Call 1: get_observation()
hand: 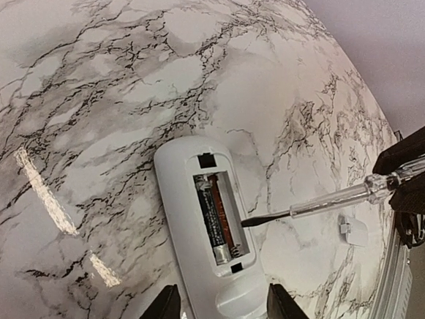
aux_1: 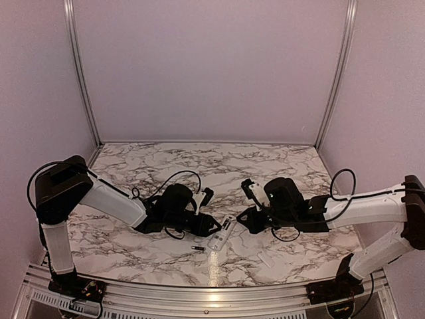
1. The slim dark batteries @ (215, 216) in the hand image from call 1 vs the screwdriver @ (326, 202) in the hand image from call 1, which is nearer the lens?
screwdriver
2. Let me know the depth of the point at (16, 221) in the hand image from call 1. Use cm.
8.5
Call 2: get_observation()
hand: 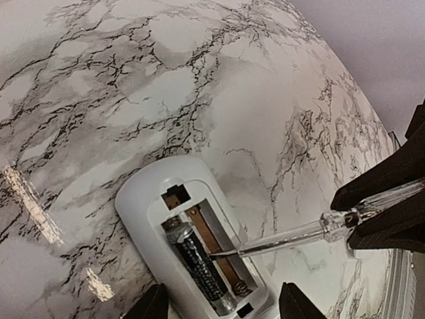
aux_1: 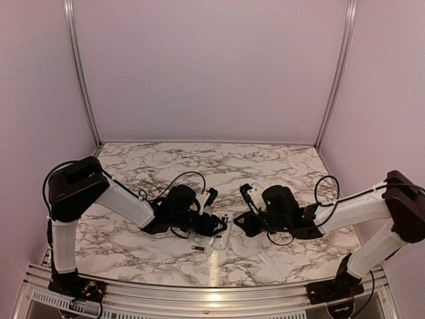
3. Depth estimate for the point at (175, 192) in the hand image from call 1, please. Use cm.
11.6
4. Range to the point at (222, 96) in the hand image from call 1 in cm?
18.0
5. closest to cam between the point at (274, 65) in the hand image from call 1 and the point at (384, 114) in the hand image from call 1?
point at (274, 65) in the hand image from call 1
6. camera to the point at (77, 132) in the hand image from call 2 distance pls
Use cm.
10.5
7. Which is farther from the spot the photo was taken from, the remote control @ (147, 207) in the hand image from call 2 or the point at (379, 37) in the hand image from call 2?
point at (379, 37) in the hand image from call 2
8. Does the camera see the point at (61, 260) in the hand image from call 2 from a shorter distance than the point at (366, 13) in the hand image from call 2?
yes
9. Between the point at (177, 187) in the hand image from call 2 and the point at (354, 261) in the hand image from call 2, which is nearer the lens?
point at (177, 187) in the hand image from call 2
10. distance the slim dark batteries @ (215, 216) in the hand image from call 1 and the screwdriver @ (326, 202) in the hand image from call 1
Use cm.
5.3
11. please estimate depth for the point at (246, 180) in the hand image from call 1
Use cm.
16.3
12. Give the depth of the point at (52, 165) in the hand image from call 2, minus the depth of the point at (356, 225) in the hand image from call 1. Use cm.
-12.8
